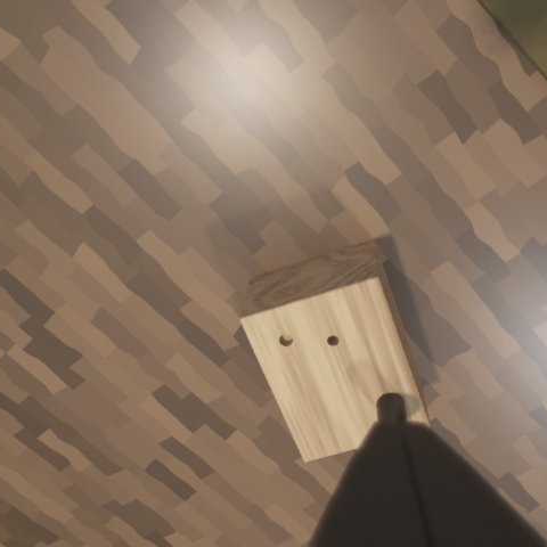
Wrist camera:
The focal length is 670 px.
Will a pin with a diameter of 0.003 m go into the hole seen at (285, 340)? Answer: yes
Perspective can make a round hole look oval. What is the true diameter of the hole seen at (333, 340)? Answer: 0.006 m
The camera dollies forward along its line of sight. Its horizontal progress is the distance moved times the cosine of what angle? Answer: 65°
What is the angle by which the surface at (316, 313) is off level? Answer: 0°
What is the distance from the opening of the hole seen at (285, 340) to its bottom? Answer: 0.006 m
